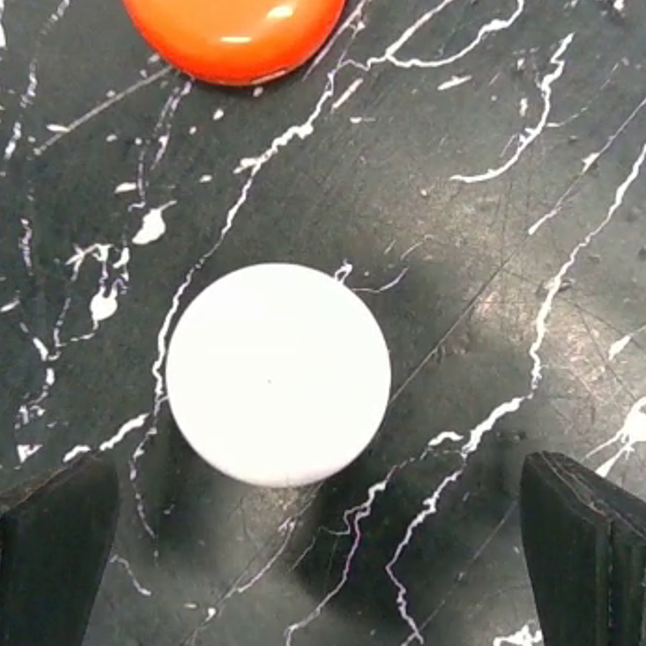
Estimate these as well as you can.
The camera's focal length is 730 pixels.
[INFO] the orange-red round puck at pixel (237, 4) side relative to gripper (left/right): left
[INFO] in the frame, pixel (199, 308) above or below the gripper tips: above
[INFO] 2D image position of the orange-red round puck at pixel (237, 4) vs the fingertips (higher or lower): higher
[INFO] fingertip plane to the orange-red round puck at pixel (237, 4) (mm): 69
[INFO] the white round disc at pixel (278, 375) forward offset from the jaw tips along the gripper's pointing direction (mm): 20
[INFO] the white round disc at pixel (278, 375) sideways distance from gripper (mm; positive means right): -9
